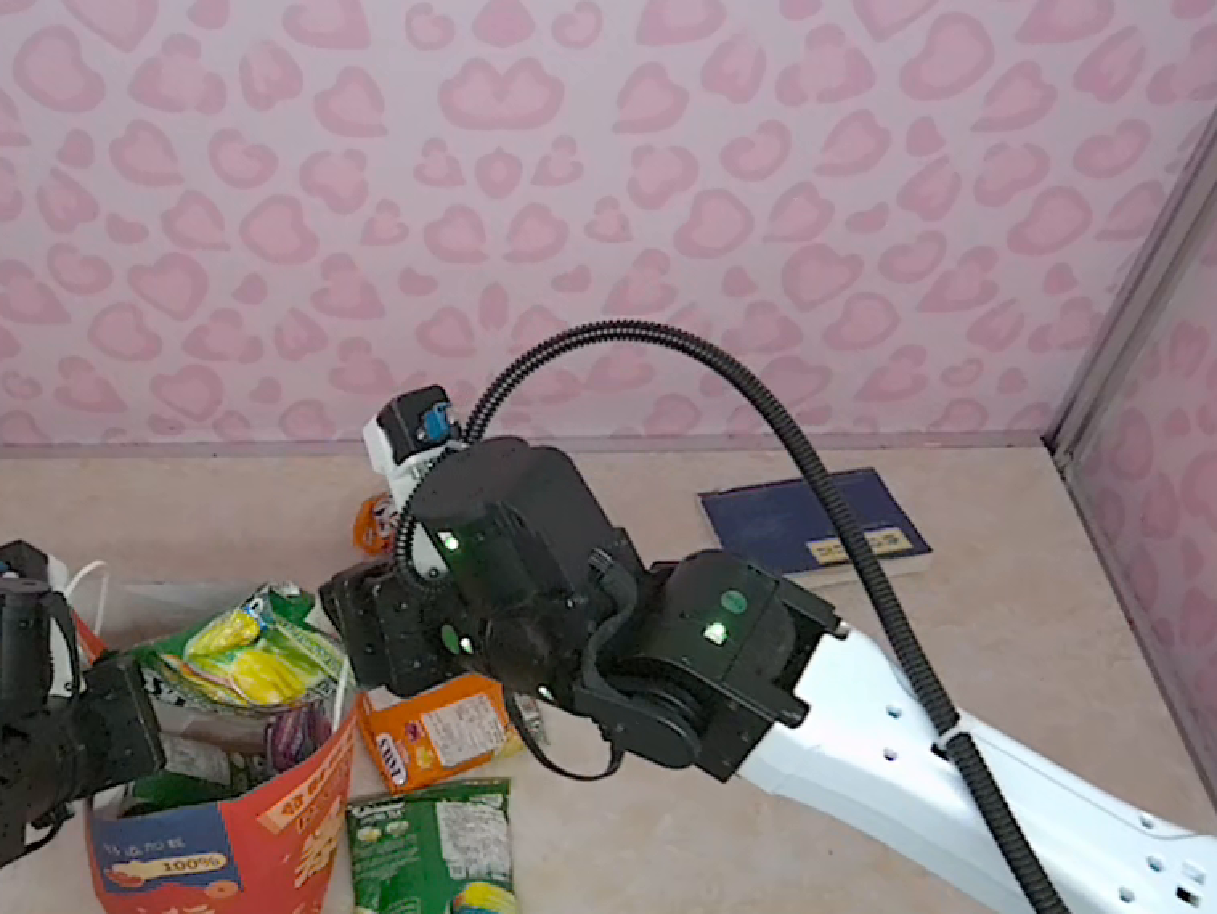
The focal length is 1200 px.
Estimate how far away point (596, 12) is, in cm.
93.9
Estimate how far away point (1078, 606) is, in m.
1.11
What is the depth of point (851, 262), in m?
1.11
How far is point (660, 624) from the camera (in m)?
0.49
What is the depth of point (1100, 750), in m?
1.02
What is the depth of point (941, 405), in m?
1.24
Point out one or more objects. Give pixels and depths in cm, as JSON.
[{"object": "large green snack packet", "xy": [432, 869], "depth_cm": 90.0}]
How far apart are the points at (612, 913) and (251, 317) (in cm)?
62.6
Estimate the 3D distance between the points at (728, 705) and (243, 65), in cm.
71.8
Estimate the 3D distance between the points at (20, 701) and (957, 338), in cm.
97.5
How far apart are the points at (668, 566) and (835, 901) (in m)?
0.53
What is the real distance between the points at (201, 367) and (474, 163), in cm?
33.9
